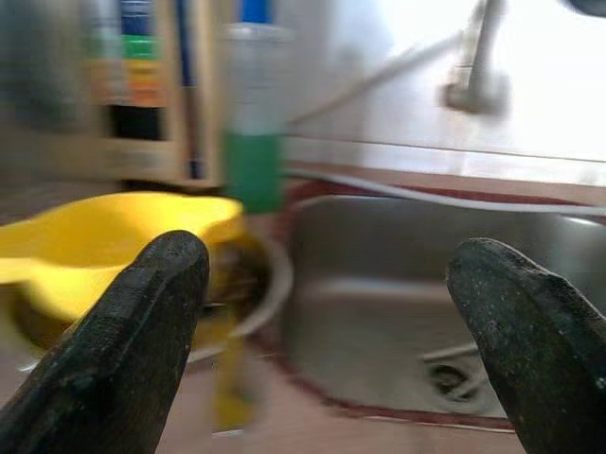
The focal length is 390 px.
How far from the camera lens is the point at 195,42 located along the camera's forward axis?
31.7 centimetres

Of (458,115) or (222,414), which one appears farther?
(458,115)

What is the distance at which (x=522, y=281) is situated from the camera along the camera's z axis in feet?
0.24

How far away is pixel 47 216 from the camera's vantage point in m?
0.23

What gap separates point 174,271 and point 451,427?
167 millimetres

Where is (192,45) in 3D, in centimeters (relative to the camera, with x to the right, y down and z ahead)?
(-9.5, -15.2, 31.8)

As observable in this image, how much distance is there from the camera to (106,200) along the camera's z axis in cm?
26.0

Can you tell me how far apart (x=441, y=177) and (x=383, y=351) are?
248 mm

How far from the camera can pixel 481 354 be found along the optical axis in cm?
8.6

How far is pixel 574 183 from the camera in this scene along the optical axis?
1.756 ft

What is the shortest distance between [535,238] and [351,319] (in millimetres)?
253

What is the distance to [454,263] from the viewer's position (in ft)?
0.32

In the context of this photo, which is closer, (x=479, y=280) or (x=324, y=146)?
(x=479, y=280)

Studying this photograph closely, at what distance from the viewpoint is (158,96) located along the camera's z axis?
33.7 centimetres

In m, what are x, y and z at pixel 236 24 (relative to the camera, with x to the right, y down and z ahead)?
(-0.059, -0.170, 0.317)

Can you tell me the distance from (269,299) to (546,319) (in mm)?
170

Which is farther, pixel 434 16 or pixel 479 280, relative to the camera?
pixel 434 16

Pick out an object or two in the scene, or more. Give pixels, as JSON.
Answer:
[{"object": "yellow bowl", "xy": [85, 242]}]
